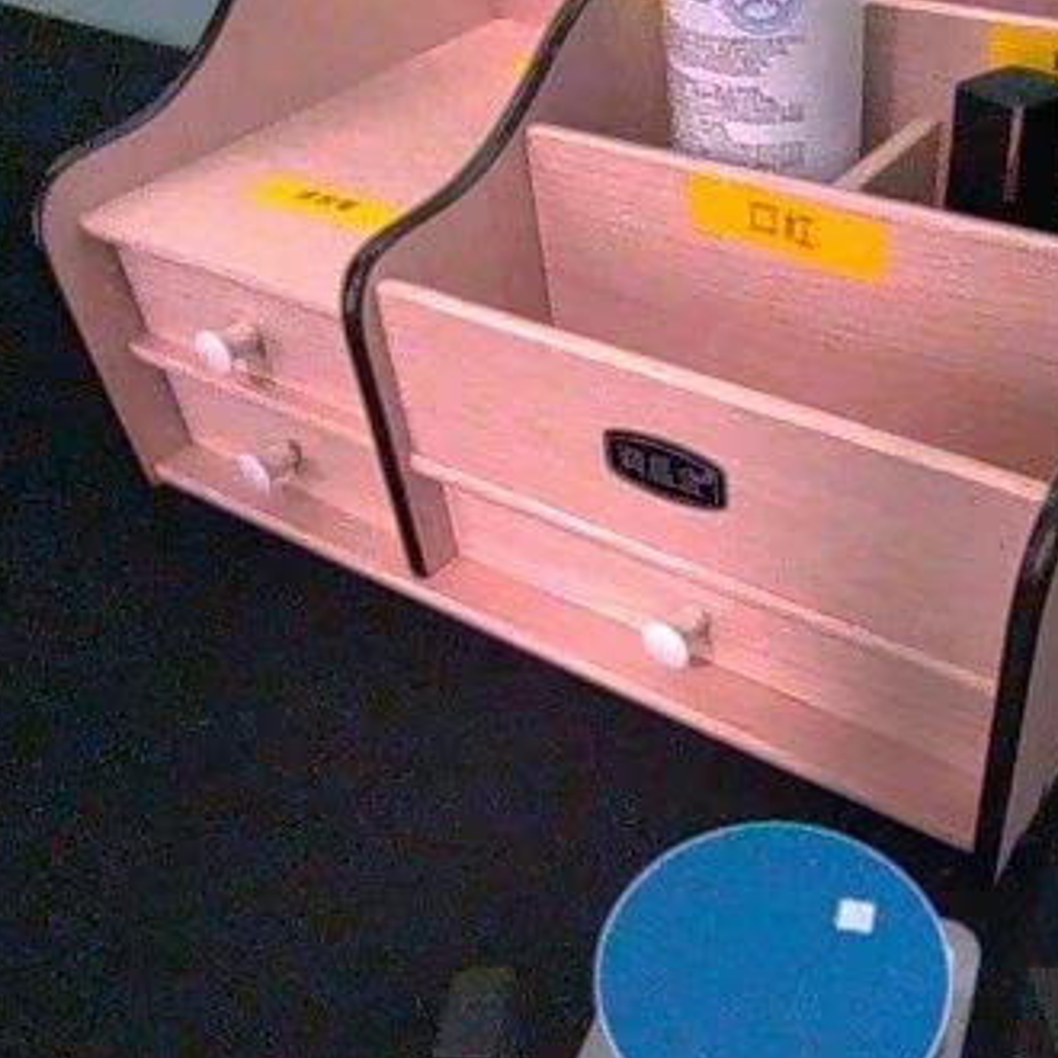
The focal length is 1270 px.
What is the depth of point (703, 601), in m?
0.286
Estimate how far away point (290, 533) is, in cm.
35.6
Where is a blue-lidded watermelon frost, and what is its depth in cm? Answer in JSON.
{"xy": [774, 998], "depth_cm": 17.4}
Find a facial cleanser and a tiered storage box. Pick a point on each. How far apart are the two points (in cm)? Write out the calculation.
Facial cleanser: pixel (758, 4), depth ≈ 26.3 cm
Tiered storage box: pixel (751, 453), depth ≈ 24.5 cm
Offset across the image ≈ 9.7 cm
Depth offset = 26.3 - 24.5 = 1.8 cm
Distance = √(offset across the image² + depth offset²) = √(9.7² + 1.8²) = 9.9 cm
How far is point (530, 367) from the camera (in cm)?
26.6
